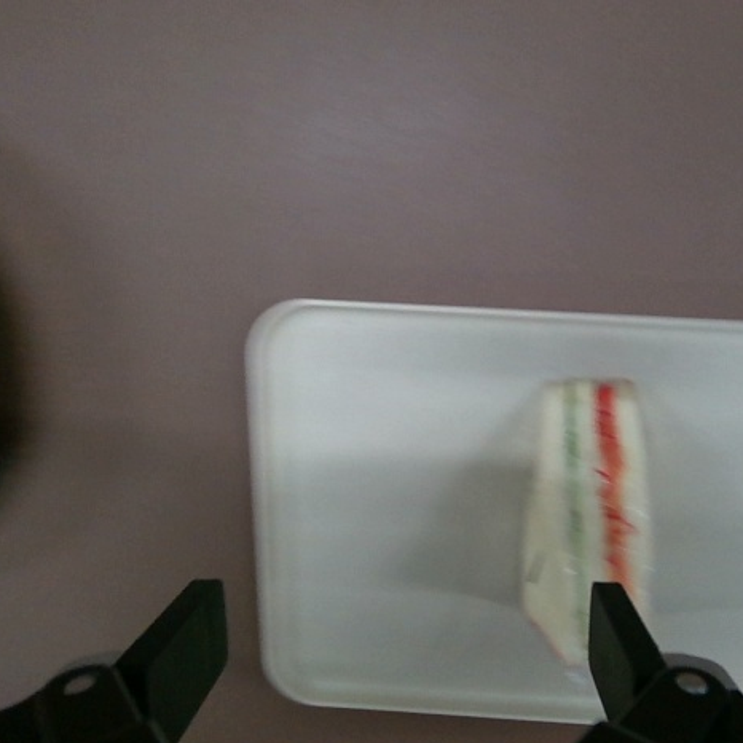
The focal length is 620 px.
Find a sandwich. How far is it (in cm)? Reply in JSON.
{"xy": [589, 517], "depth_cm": 30.8}
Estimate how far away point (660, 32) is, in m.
0.303
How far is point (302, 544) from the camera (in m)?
0.382
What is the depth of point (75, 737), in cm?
8.9
